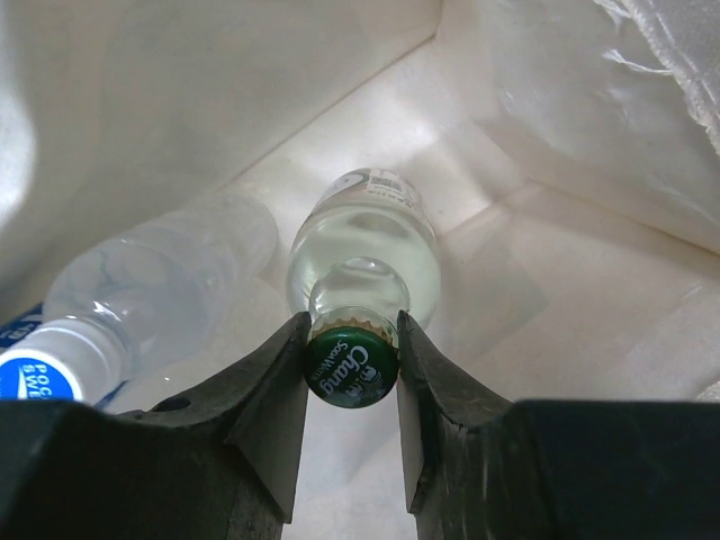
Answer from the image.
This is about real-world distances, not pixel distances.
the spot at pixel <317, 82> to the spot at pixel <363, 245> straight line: 5.5 inches
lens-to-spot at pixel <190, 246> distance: 8.1 inches
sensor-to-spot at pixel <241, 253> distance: 9.9 inches
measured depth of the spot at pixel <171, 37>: 5.7 inches
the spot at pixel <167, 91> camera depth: 6.8 inches
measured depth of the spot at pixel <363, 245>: 6.5 inches
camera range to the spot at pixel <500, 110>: 7.3 inches
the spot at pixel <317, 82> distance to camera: 10.2 inches
